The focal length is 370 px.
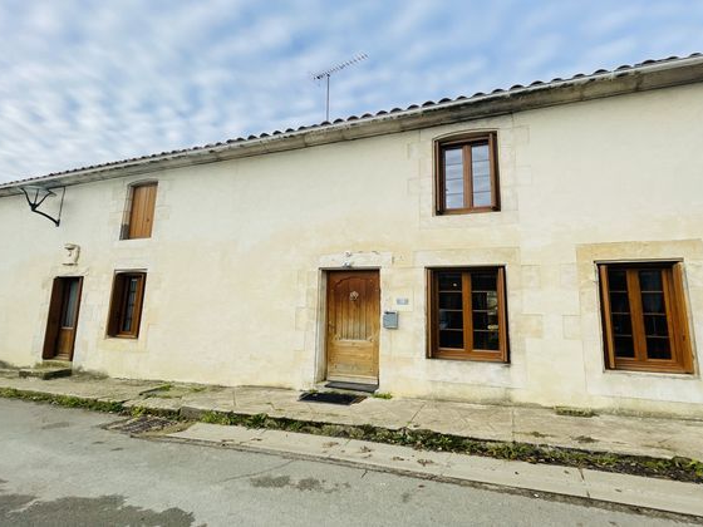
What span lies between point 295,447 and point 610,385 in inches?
159

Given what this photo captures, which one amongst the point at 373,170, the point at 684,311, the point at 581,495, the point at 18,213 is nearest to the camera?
the point at 581,495

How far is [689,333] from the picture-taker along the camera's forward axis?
450 centimetres

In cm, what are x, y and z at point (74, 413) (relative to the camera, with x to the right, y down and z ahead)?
(-415, 225, 563)

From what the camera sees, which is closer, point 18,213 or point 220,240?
point 220,240

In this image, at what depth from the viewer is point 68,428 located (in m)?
4.92

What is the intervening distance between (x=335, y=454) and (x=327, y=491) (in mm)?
731

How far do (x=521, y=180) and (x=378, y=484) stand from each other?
4.54 m

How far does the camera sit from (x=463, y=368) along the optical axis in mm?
5336

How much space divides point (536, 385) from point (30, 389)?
27.6 feet

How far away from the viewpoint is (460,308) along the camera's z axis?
18.5ft

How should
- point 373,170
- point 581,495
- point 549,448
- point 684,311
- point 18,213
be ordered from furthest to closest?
point 18,213 > point 373,170 > point 684,311 > point 549,448 > point 581,495

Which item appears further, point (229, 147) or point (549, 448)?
point (229, 147)

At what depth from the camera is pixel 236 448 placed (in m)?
4.09

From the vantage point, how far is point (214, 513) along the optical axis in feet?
9.04

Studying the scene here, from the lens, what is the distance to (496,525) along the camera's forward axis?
8.38ft

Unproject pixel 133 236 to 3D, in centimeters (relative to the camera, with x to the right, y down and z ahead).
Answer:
(-484, -61, 831)

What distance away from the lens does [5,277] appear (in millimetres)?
9314

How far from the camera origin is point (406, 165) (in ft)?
20.1

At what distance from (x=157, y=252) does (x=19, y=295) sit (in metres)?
4.26

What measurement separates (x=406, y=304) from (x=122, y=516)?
4.16 metres

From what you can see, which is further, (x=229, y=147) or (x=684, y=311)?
(x=229, y=147)

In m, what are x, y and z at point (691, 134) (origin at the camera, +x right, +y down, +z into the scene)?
(4.53, -1.72, 4.80)
